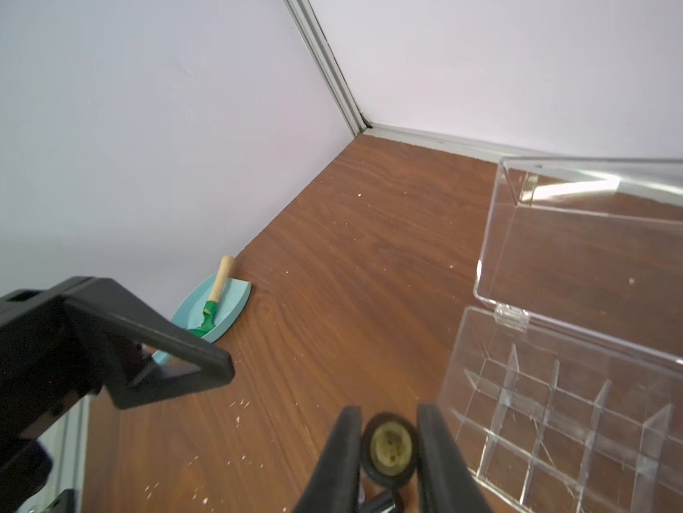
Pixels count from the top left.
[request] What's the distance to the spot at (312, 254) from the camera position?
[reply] 50.4 centimetres
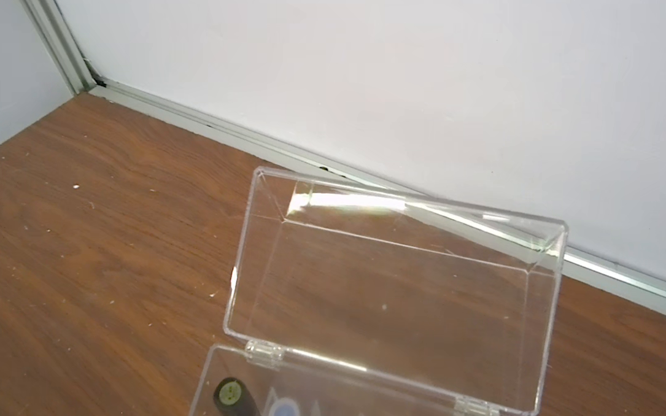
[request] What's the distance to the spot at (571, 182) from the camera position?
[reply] 36.3 centimetres
